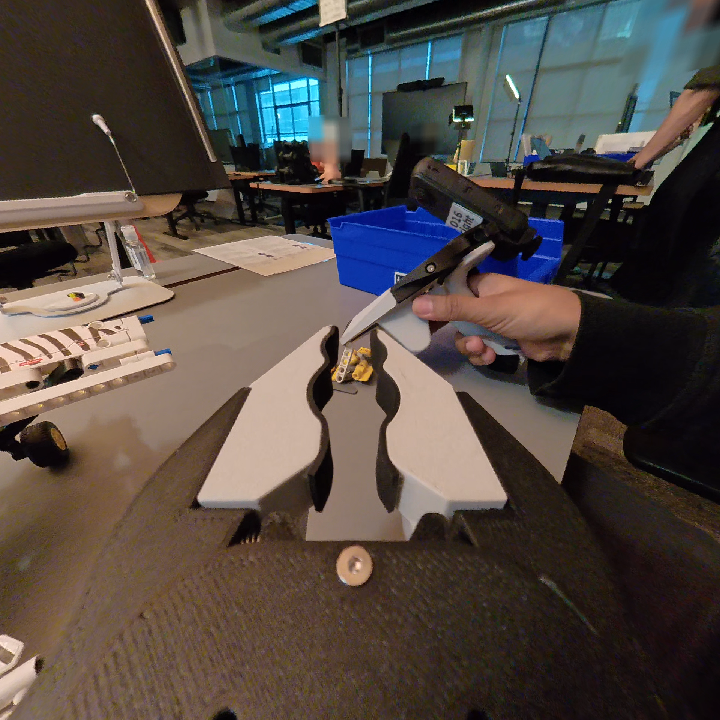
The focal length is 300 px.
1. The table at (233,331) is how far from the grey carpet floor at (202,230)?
485.9 cm.
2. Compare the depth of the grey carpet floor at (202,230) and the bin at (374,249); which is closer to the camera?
The bin.
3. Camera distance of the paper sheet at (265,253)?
67.3 cm.
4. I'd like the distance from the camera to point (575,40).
470.7 cm.
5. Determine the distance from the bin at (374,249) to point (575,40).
726.5 cm.
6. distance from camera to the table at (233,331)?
37.8 cm.
